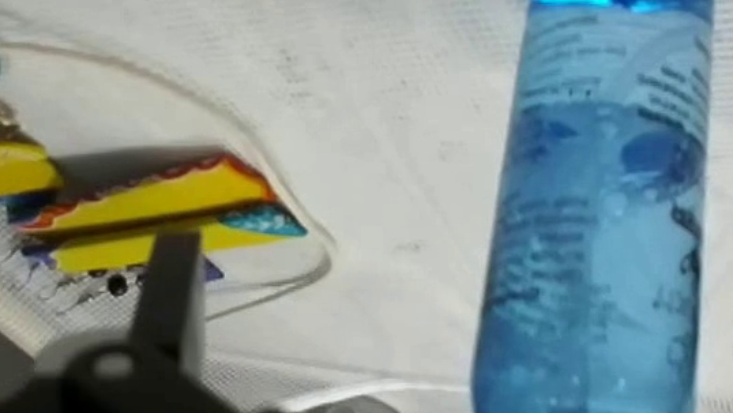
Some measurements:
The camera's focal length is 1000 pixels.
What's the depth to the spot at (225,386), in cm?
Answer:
~46.3cm
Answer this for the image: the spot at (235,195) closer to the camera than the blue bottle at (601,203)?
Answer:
no
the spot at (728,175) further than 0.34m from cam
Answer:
no
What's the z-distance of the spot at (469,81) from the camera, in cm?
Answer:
~21.4cm
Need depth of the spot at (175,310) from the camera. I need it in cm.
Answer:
~12.9cm
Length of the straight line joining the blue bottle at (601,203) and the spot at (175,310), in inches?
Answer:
~2.6in
